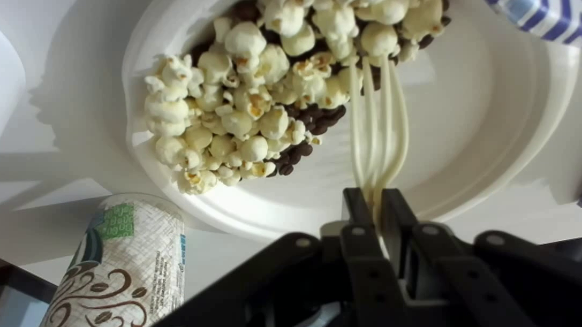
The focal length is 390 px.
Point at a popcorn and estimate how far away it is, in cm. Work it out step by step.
Position in the image: (254, 149)
Endpoints: (241, 151), (267, 146)
Apparent size = √((267 - 241)² + (151 - 146)²) = 26 px
Real size ≈ 1.3 cm
Distance = focal length × real size / apparent size = 390 × 1.3 / 26 = 19.5 cm
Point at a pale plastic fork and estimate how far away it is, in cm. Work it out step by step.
Position in the image: (379, 129)
Endpoints: (350, 142), (408, 140)
Apparent size = √((408 - 350)² + (142 - 140)²) = 58 px
Real size ≈ 2.5 cm
Distance = focal length × real size / apparent size = 390 × 2.5 / 58 = 16.8 cm
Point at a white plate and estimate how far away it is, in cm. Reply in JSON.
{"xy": [489, 80], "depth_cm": 19.7}
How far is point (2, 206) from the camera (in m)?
0.265
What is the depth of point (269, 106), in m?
0.180
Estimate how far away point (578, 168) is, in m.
0.268
